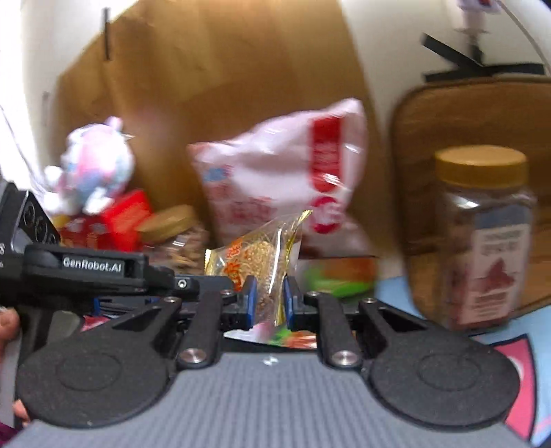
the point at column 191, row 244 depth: 34 centimetres
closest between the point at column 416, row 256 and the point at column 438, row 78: the point at column 438, row 78
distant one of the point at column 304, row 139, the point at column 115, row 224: the point at column 115, row 224
